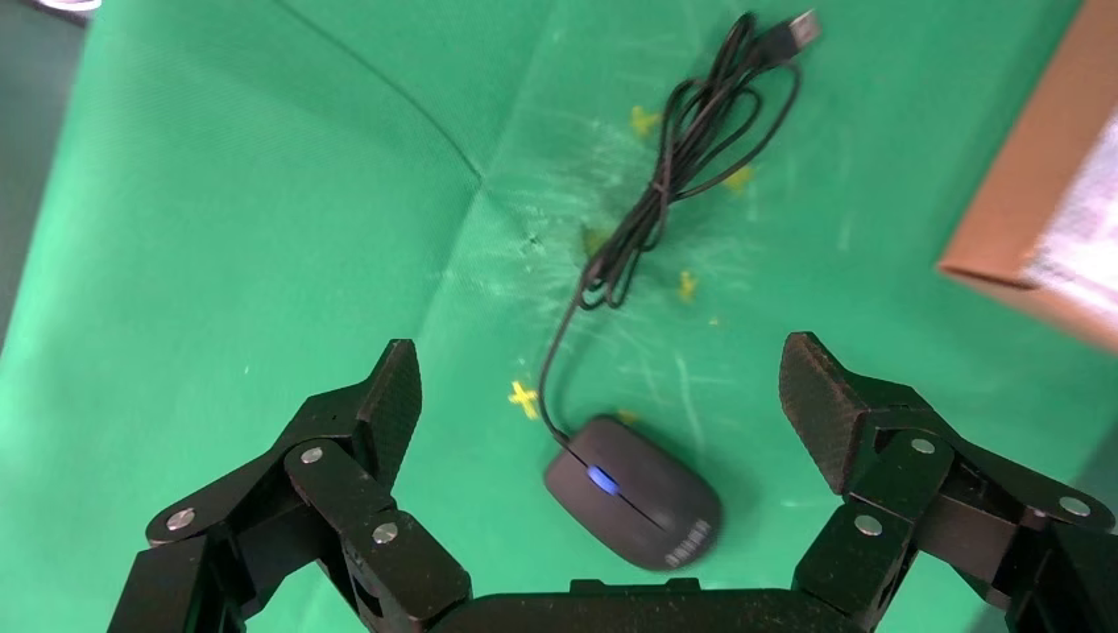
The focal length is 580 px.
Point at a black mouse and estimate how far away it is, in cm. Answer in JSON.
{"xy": [633, 491], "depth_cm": 30.7}
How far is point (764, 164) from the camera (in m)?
0.281
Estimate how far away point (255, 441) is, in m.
0.270
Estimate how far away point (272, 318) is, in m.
0.256
